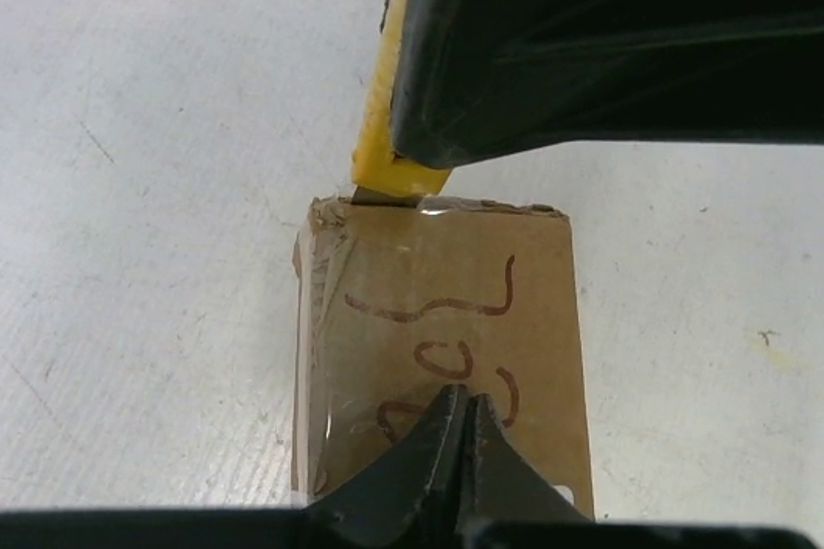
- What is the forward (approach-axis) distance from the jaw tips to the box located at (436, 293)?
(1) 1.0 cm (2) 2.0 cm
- 2
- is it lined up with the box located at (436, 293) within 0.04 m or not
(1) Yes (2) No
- 1
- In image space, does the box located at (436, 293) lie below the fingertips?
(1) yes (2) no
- 2
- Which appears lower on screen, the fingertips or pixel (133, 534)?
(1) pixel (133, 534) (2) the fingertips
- 1
